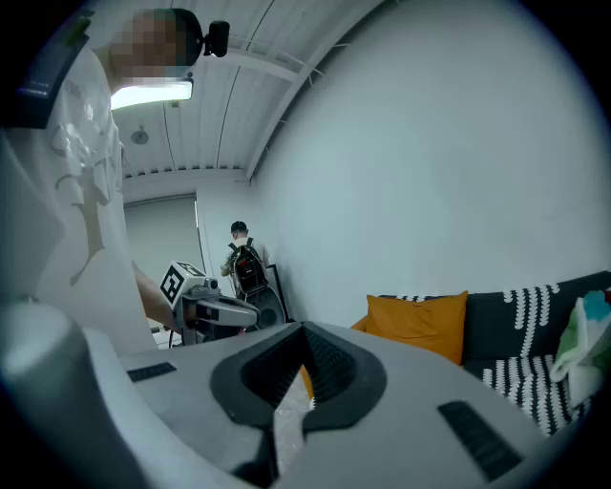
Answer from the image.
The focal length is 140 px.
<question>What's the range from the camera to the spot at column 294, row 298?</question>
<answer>1.789 meters</answer>
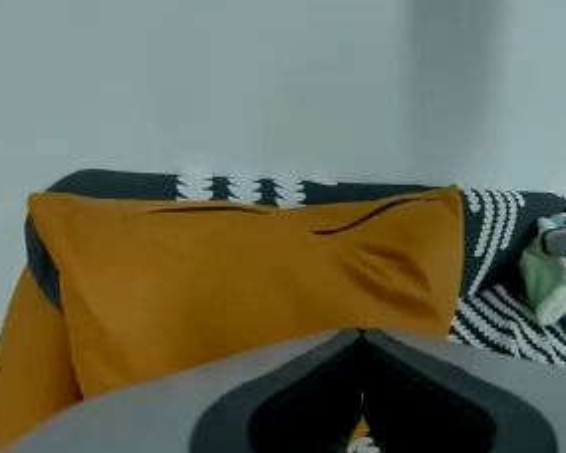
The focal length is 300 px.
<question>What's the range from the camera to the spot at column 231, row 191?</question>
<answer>0.408 meters</answer>
